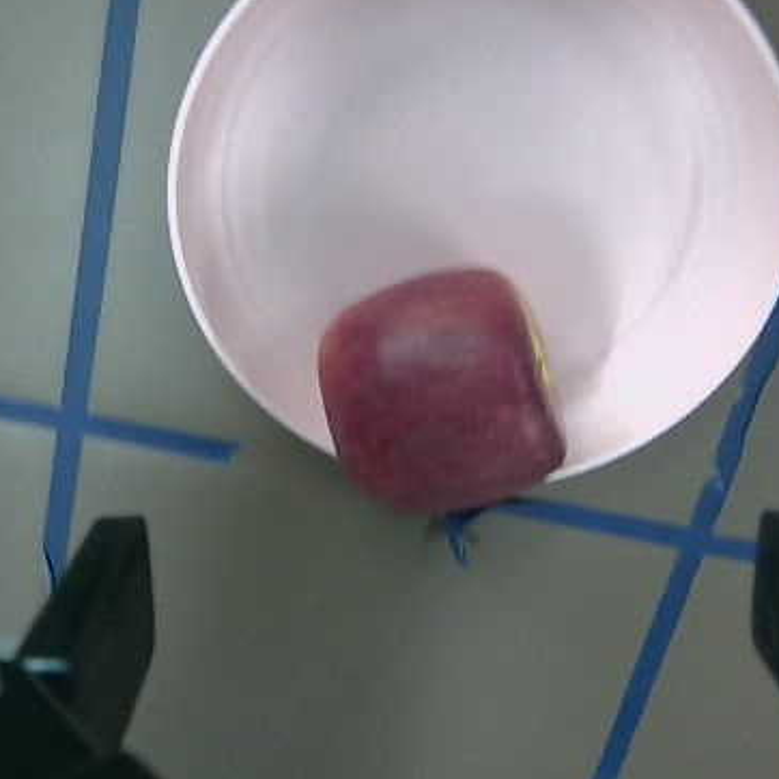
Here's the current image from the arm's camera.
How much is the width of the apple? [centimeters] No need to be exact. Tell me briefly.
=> The estimated width of the apple is 7 centimetres.
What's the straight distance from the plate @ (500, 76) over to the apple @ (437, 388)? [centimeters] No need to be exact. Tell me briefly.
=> A string stretched from the plate @ (500, 76) to the apple @ (437, 388) would measure 11 centimetres.
